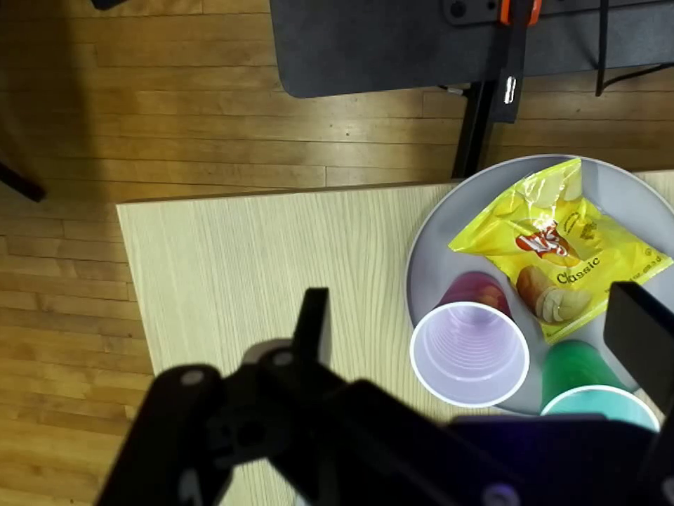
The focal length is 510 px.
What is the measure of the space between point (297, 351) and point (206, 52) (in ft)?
4.465

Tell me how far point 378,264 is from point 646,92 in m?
0.906

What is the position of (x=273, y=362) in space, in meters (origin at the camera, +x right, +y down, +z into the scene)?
(-0.014, 0.024, 0.115)

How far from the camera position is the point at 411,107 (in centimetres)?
122.5

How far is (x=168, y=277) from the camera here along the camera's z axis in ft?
1.971

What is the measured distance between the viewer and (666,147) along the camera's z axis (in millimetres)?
1086

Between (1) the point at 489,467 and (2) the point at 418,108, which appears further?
(2) the point at 418,108

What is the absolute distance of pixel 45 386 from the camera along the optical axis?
1.809 metres

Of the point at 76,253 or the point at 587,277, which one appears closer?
the point at 587,277

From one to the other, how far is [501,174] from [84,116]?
1354 millimetres

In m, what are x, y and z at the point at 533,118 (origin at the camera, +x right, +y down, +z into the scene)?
(0.447, -0.307, 1.147)

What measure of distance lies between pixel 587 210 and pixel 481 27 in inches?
7.74

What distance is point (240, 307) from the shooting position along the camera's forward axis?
1.921 feet

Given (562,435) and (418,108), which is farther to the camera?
(418,108)

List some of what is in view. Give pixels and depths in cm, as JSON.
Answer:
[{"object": "grey plate", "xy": [434, 280], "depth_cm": 50.9}, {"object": "purple cup", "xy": [470, 355], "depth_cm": 49.1}, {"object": "yellow chip bag", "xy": [562, 247], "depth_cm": 44.1}, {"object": "worktop", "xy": [270, 260], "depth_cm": 56.0}, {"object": "green cup", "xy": [572, 365], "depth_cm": 44.4}]

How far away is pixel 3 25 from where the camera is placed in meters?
1.470

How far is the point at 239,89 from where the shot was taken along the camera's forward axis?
4.365 ft

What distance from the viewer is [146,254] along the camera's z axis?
23.65 inches
